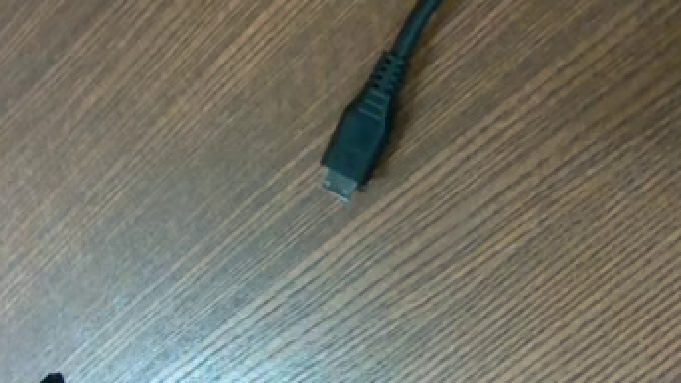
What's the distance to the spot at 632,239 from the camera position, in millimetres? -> Approx. 163 millimetres
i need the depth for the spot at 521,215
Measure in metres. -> Approx. 0.18 metres
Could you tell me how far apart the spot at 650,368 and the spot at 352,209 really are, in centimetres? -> Approx. 9 centimetres
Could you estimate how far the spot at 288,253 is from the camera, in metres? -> Approx. 0.21 metres
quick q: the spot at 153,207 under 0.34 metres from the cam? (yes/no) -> Yes
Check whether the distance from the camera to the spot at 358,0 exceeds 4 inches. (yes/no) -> Yes
